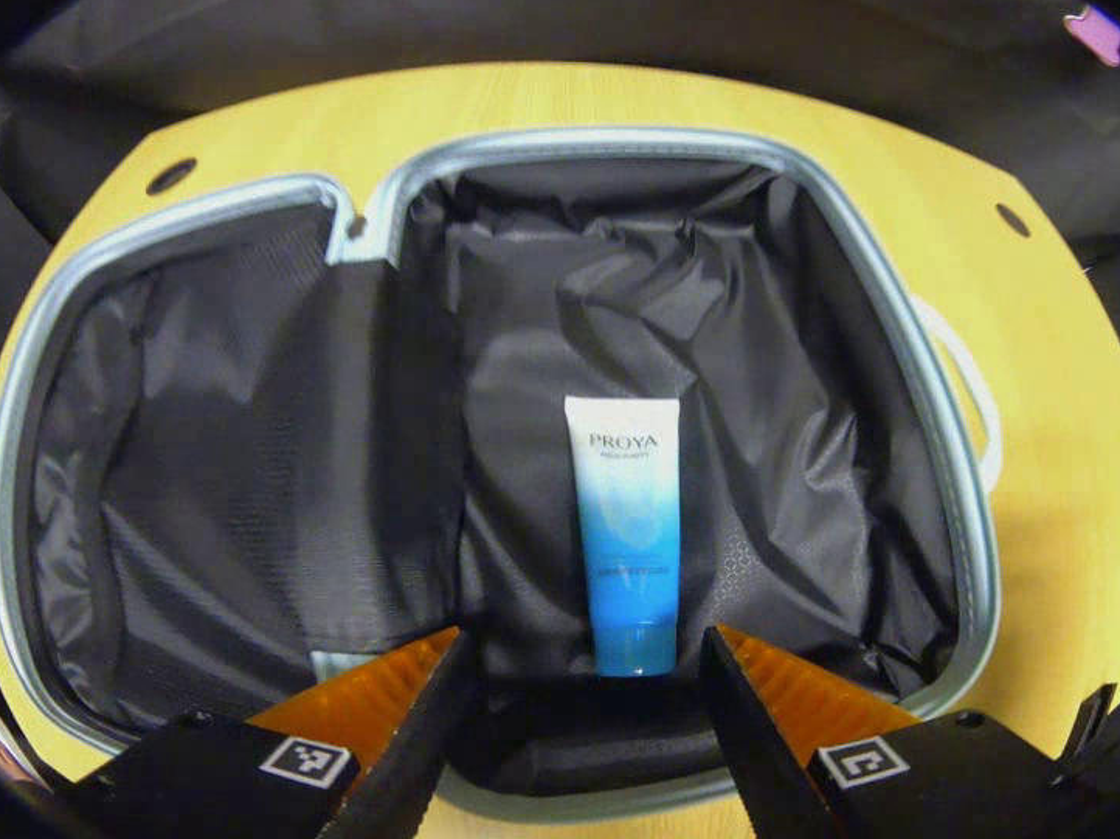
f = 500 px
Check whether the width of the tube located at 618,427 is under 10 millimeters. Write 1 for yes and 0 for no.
0
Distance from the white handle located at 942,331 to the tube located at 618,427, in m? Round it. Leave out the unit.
0.27
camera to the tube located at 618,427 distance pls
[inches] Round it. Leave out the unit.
8
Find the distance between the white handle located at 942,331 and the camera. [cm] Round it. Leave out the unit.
29
